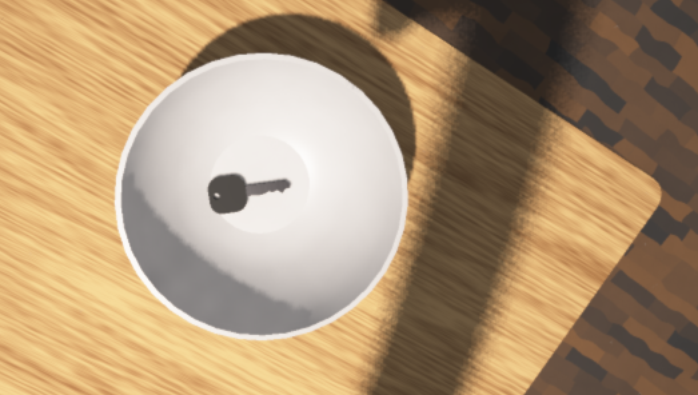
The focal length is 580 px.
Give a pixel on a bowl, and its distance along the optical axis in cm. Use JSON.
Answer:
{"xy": [278, 235], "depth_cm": 38.4}

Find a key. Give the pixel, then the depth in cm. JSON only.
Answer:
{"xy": [238, 192], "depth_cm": 37.1}

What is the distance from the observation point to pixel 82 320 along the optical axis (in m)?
0.376

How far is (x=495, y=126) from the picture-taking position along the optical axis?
40.1 cm

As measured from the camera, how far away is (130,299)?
37.9 centimetres

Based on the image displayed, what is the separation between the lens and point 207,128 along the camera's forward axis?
0.355 metres

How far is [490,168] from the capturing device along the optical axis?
0.407 meters

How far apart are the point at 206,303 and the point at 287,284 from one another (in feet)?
0.178

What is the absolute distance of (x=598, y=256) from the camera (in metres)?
0.434

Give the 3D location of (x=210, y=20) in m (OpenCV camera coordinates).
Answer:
(-0.086, -0.110, 0.354)

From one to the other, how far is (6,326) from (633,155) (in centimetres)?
44.1

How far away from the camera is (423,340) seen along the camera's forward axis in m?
0.423

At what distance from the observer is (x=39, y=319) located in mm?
370

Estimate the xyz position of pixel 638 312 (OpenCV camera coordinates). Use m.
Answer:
(0.207, 0.084, 0.451)
